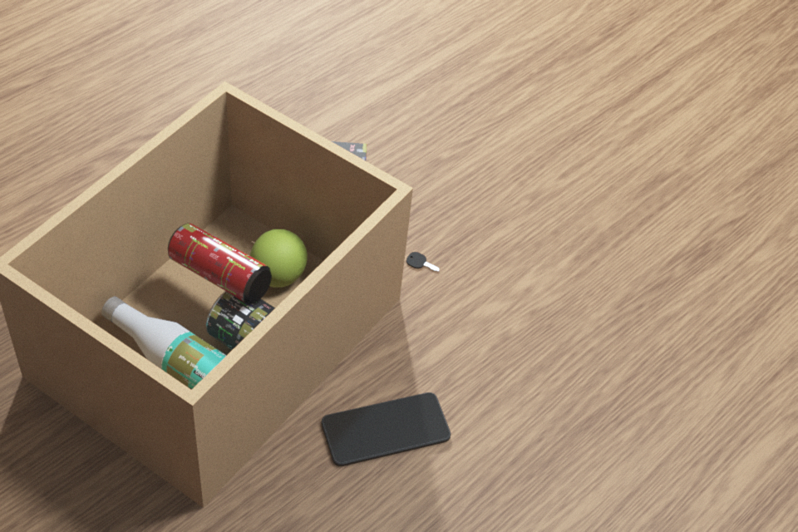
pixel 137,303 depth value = 160cm.
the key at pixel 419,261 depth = 168cm.
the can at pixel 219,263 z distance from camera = 149cm.
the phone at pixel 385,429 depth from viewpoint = 150cm.
